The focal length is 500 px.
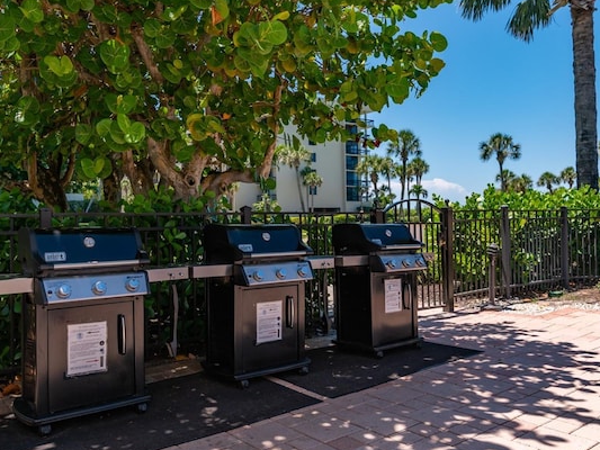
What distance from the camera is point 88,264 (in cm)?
332

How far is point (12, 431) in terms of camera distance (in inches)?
129

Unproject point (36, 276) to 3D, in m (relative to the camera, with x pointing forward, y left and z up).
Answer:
(3.20, 1.73, -0.34)

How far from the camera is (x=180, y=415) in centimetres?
359

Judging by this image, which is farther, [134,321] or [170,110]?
[170,110]

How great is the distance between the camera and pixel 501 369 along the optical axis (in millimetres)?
4718

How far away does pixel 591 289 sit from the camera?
9434 millimetres

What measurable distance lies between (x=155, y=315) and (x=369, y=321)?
2199 millimetres

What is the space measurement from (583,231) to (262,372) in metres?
8.24

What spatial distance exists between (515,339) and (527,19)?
1151cm

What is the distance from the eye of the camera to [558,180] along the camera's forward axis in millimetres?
69328

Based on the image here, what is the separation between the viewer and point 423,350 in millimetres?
5454

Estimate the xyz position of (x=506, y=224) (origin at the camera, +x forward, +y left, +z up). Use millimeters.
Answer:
(8434, -3422, 8)

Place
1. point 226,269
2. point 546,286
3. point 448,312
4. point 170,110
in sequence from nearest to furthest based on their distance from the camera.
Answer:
point 226,269 → point 170,110 → point 448,312 → point 546,286

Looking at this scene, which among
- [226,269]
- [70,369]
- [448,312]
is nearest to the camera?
[70,369]

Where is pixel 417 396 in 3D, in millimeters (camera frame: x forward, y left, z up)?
(4017, -934, -1374)

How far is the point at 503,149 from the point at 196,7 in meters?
61.6

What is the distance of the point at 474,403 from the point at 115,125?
136 inches

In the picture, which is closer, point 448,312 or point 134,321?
point 134,321

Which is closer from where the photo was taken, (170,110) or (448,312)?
(170,110)

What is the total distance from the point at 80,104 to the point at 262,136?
7.03ft

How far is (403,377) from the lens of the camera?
14.8 feet

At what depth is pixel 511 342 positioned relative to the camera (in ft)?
18.8
